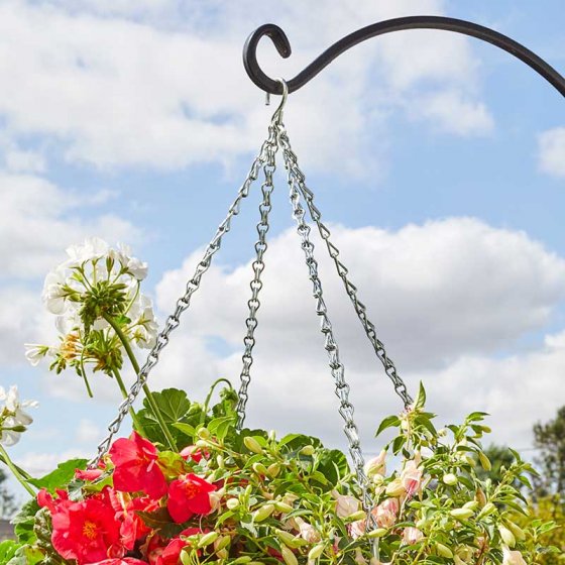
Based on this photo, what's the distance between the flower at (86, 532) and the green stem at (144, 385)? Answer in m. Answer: 0.21
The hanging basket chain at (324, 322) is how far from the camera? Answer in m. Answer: 1.30
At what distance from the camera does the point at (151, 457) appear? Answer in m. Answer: 1.19
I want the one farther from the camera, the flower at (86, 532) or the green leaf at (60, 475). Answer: green leaf
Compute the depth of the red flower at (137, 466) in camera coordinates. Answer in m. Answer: 1.18
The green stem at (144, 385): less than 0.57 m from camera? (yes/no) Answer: No
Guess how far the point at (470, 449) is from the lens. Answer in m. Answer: 1.28
